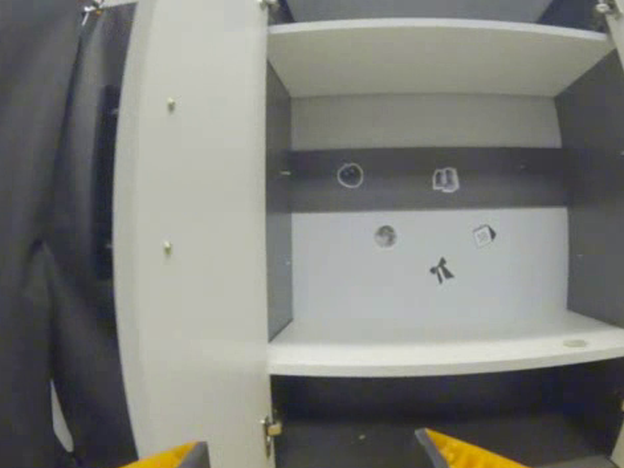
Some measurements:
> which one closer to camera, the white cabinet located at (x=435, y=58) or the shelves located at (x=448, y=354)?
The shelves
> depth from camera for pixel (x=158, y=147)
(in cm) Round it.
23 centimeters
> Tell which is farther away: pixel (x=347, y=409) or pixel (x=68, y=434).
Pixel (x=68, y=434)
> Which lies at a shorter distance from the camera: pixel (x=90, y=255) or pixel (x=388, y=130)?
Pixel (x=388, y=130)
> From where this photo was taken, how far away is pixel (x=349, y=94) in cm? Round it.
75 centimeters
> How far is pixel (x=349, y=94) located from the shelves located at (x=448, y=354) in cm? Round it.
54 centimeters
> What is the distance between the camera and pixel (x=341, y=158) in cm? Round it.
76 centimeters
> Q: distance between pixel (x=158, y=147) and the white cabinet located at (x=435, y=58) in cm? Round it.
50 centimeters
